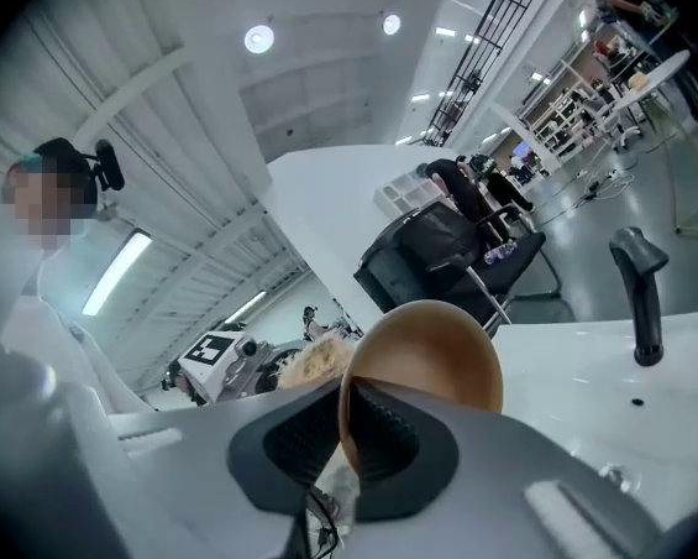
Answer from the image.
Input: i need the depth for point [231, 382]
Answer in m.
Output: 0.17 meters
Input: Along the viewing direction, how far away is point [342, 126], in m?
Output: 5.40 meters
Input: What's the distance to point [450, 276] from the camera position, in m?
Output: 1.12 meters
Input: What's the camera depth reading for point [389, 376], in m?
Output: 0.13 meters
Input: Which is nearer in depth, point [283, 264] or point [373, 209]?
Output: point [373, 209]
